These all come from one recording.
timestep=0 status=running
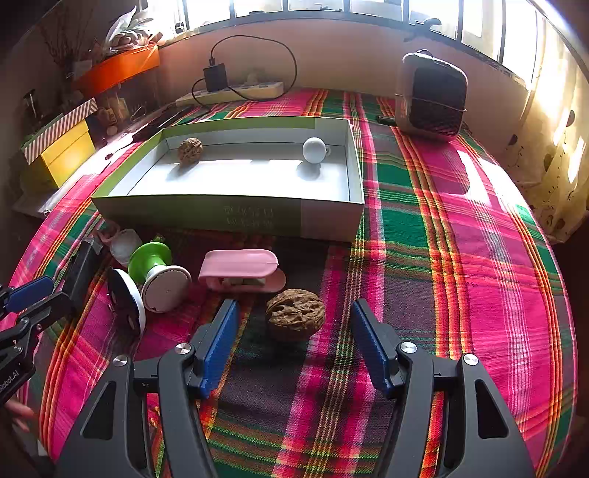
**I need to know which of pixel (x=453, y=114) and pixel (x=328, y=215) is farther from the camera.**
Pixel (x=453, y=114)

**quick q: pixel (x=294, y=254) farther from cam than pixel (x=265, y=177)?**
No

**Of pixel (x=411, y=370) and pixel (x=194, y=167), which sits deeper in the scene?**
Pixel (x=194, y=167)

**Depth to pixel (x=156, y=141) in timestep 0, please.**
About 23 centimetres

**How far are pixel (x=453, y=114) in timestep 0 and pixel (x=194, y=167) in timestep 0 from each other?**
About 36 centimetres

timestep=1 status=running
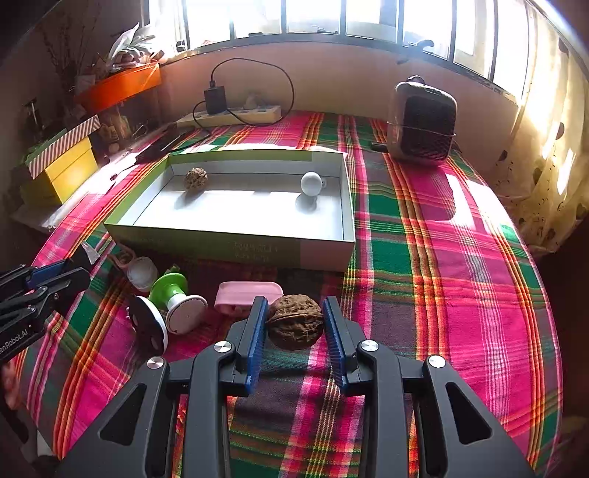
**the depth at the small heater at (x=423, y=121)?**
About 26 centimetres

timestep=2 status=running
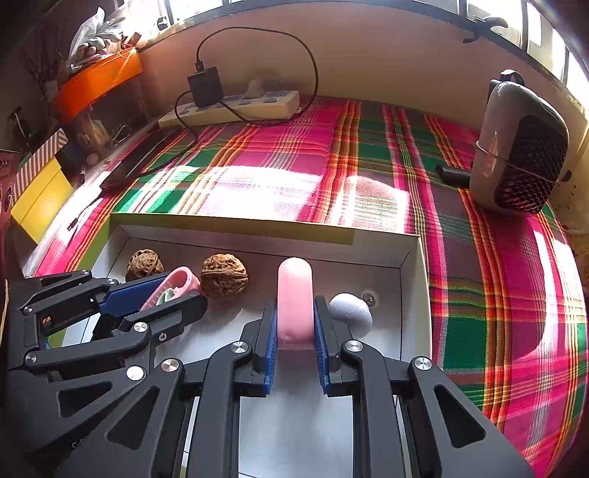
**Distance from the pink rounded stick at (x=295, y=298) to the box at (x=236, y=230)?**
About 6 centimetres

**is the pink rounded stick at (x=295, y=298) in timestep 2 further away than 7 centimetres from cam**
Yes

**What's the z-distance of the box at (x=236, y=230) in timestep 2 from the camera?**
About 14 centimetres

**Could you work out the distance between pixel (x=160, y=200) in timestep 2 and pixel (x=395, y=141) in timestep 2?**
About 28 centimetres

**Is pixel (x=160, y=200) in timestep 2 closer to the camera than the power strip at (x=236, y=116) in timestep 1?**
Yes

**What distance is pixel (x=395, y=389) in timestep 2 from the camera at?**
About 6 centimetres

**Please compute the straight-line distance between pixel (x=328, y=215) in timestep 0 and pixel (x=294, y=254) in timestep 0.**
About 3 centimetres

